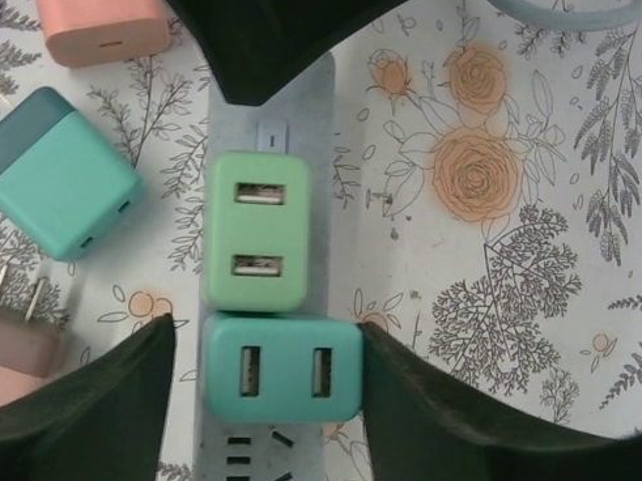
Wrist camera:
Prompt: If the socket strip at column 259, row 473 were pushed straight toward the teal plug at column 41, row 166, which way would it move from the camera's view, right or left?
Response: Left.

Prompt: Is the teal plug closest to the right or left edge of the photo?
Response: Left.

